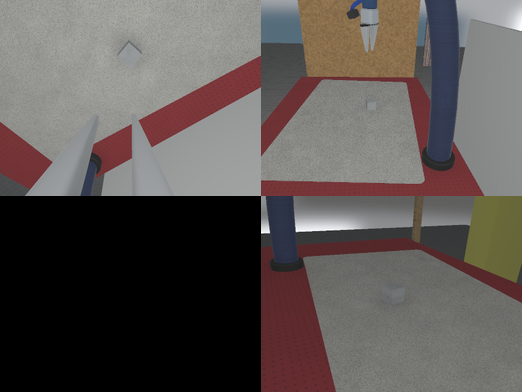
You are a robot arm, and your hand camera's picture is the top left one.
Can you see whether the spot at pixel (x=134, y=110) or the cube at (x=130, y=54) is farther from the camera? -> spot at pixel (x=134, y=110)
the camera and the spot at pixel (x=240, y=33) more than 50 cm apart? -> nope
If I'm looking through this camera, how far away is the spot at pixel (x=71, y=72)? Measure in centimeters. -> 34.7
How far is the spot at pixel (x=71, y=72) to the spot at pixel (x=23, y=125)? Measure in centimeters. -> 21.5
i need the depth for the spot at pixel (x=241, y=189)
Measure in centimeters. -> 46.2
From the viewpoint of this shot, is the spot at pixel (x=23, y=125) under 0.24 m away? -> nope
